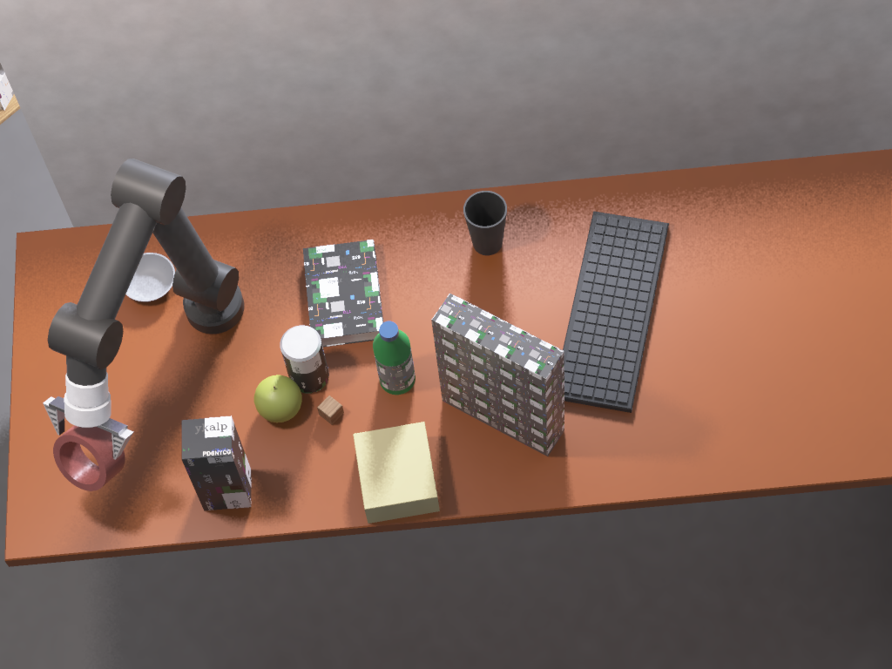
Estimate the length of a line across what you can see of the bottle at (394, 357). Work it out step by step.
True span ≈ 5.7 cm
Opposite edges: (376, 360), (411, 355)
Span in the image = √((411 − 376)² + (360 − 355)²) = 35 px
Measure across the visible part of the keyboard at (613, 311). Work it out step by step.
True span ≈ 12.8 cm
Opposite edges: (573, 303), (649, 318)
Span in the image = √((649 − 573)² + (318 − 303)²) = 77 px
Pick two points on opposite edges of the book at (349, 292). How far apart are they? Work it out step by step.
True span ≈ 12.1 cm
Opposite edges: (307, 297), (379, 289)
Span in the image = √((379 − 307)² + (297 − 289)²) = 72 px
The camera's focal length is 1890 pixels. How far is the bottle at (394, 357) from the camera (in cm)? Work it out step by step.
Distance = focal length × true span ÷ span in the image = 1890 × 5.7 ÷ 35 = 307.8 cm
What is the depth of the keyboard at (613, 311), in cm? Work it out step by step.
Distance = focal length × true span ÷ span in the image = 1890 × 12.8 ÷ 77 = 314.2 cm
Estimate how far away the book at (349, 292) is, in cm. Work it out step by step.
Distance = focal length × true span ÷ span in the image = 1890 × 12.1 ÷ 72 = 317.6 cm
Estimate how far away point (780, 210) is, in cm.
321.3
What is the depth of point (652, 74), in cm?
350.4
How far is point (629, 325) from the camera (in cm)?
310.7
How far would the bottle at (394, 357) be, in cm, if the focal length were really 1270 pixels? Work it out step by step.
Distance = focal length × true span ÷ span in the image = 1270 × 5.7 ÷ 35 = 206.8 cm
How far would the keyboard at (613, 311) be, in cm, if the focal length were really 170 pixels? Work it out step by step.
Distance = focal length × true span ÷ span in the image = 170 × 12.8 ÷ 77 = 28.3 cm
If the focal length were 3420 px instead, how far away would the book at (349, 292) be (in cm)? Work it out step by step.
Distance = focal length × true span ÷ span in the image = 3420 × 12.1 ÷ 72 = 574.8 cm
